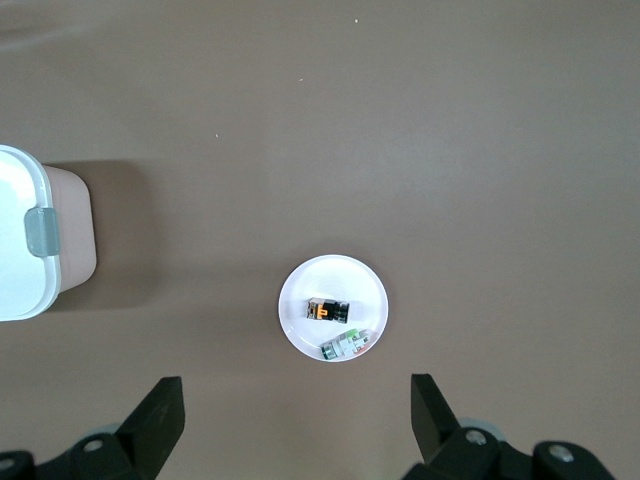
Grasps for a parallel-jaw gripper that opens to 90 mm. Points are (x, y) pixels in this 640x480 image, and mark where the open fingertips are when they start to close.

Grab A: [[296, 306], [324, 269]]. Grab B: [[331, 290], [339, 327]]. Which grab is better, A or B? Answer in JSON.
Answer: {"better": "B", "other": "misses"}

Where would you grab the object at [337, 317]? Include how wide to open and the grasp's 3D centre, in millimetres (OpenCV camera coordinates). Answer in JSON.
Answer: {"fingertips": [[324, 327], [332, 286]], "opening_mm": 73, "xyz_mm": [11, 111, 657]}

